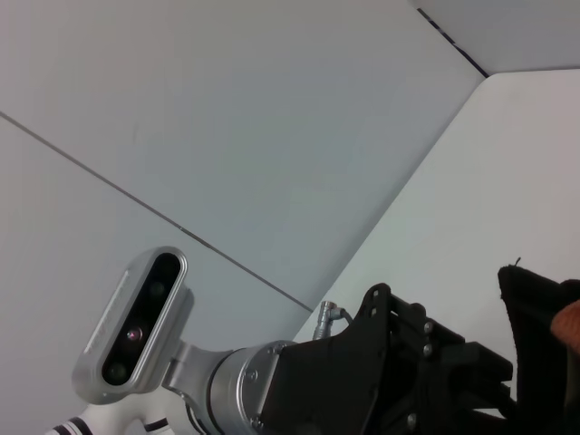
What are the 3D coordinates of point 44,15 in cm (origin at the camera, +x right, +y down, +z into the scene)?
(-26.5, -21.4, 58.4)

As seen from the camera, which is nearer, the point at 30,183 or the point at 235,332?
the point at 30,183

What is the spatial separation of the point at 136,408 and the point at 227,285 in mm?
286

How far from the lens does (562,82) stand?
0.62 metres

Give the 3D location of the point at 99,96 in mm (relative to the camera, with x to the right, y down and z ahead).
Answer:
(-219, -136, 615)

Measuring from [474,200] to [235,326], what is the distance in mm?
339

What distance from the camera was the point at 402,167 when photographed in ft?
2.48

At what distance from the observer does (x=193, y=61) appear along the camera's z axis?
0.64 metres

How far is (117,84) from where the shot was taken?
618mm

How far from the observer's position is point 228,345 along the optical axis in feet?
2.37

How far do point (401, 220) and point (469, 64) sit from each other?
241 mm

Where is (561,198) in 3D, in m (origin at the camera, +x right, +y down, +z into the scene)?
(0.246, -0.019, 0.514)

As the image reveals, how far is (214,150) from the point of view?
0.67m

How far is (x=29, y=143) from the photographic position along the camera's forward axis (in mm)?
602

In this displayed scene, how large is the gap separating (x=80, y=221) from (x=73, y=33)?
8.10 inches

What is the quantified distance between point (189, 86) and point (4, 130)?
20.3 cm

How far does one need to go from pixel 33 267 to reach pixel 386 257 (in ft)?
1.37

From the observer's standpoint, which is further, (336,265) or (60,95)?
(336,265)

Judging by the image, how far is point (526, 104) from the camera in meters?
0.65

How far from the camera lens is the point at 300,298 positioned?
0.74 metres
